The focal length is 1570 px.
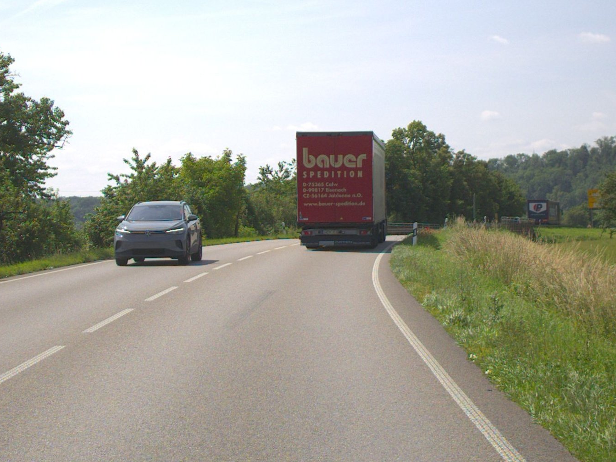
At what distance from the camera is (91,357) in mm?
15182

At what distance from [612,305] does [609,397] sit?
7.85 meters

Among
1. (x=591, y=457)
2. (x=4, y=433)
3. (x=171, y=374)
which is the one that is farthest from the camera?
(x=171, y=374)

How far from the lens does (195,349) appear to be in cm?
1603

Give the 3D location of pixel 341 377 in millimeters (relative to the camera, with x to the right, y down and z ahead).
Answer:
(289, 1260, 13632)

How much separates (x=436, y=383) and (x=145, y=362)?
9.91 feet

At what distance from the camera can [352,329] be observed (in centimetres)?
1889

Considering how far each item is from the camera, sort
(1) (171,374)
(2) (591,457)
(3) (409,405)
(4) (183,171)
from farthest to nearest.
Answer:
(4) (183,171), (1) (171,374), (3) (409,405), (2) (591,457)

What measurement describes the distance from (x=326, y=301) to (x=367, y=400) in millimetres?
11870

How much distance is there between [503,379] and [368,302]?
10.6 m

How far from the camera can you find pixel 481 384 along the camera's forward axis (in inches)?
524

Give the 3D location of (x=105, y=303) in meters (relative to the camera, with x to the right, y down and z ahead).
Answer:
(-2.98, 1.07, 23.09)

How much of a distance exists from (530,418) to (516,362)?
2739 millimetres

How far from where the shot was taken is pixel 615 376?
12.0 m

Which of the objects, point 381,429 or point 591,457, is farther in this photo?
point 381,429

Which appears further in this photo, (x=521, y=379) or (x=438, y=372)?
(x=438, y=372)

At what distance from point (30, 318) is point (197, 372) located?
6621 millimetres

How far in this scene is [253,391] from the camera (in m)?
12.6

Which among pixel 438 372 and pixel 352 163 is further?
pixel 352 163

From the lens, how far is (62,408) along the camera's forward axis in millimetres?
11532

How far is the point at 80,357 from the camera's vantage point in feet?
49.8

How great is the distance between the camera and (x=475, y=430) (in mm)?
10633

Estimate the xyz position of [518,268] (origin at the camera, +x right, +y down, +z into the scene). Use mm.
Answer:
(4073, 720, 30666)
